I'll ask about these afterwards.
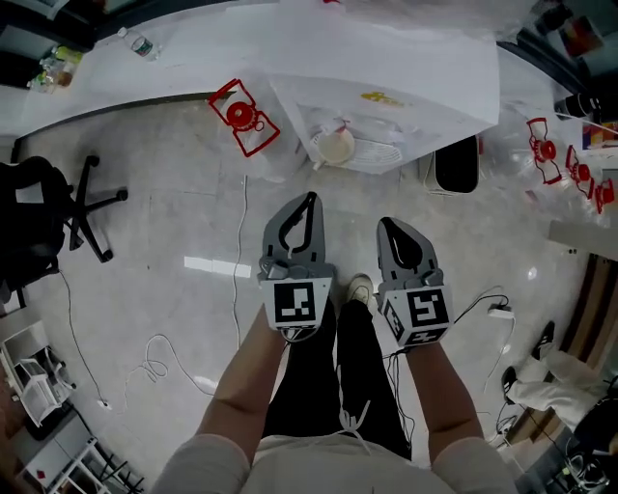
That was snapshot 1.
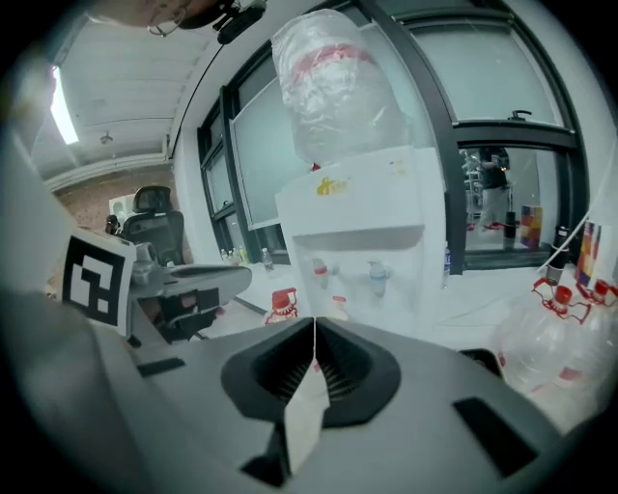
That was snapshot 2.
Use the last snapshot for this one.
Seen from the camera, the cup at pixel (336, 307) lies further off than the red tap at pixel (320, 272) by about 68 millimetres.
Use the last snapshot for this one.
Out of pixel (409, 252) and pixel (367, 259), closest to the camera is pixel (409, 252).
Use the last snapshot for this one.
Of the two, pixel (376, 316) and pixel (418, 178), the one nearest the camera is pixel (418, 178).
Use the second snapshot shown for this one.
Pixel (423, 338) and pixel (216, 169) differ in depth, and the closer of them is pixel (423, 338).
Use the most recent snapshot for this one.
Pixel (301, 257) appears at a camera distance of 318 millimetres.
